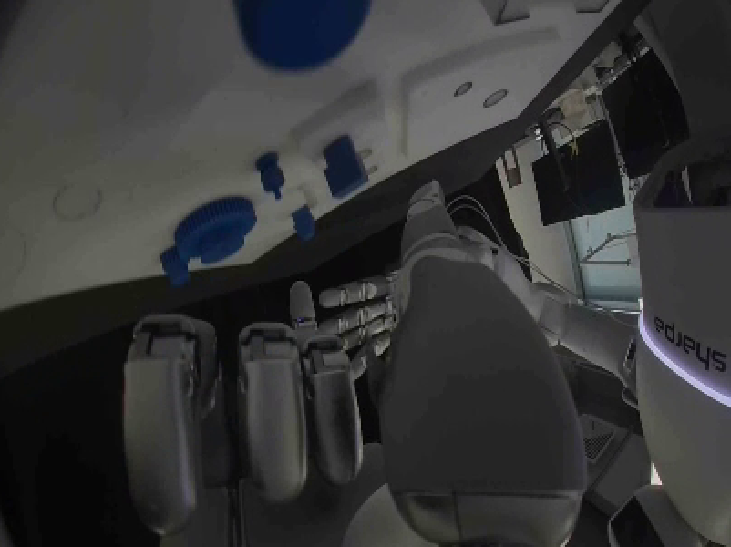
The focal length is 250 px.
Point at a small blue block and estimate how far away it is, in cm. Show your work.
Position in the image: (343, 174)
Edge pixels: (327, 174), (360, 157)
Size in the image = sqrt((360 - 327)^2 + (174 - 157)^2) = 37 px
True size: about 2.0 cm
Distance from the camera = focal length * true size / size in the image = 250 * 2.0 / 37 = 13.5 cm
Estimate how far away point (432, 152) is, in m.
0.252
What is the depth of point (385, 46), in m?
0.085
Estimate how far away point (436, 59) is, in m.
0.105
